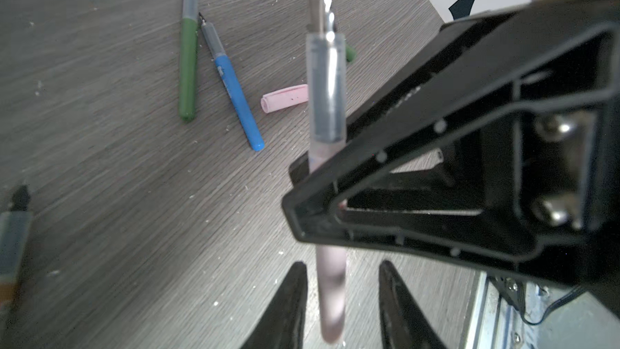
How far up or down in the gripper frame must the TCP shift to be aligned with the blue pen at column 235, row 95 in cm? 3.5 cm up
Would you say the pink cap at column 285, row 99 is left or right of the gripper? left
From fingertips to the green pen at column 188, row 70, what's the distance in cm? roughly 17.7 cm
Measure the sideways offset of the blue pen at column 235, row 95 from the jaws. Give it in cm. 8.5 cm to the left
